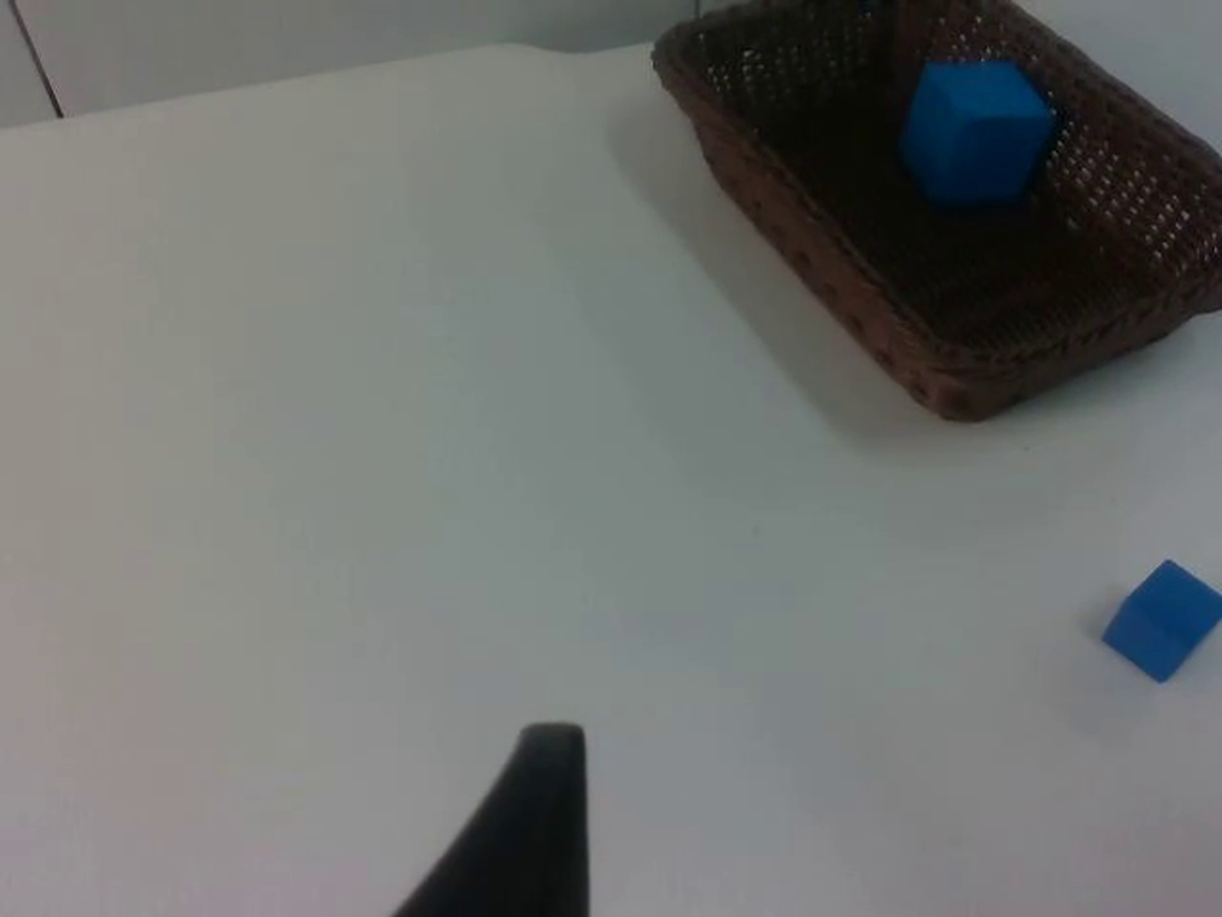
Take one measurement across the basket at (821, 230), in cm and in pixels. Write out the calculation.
Physical size ≈ 18.4 cm
Edge pixels: (810, 291), (1076, 49)
Apparent size = sqrt((1076 - 810)^2 + (291 - 49)^2) = 360 px
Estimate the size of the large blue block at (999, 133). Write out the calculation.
Physical size ≈ 7.4 cm
Edge pixels: (902, 133), (1053, 133)
Apparent size = 1053 - 902 = 151 px
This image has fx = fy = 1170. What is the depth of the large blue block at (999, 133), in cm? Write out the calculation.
Distance = focal length * physical size / apparent size = 1170 * 7.4 / 151 = 57.3 cm
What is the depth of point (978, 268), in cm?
58.4
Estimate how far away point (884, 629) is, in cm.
46.2
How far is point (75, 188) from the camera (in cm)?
64.3
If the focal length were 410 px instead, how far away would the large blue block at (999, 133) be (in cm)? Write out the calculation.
Distance = focal length * physical size / apparent size = 410 * 7.4 / 151 = 20.1 cm
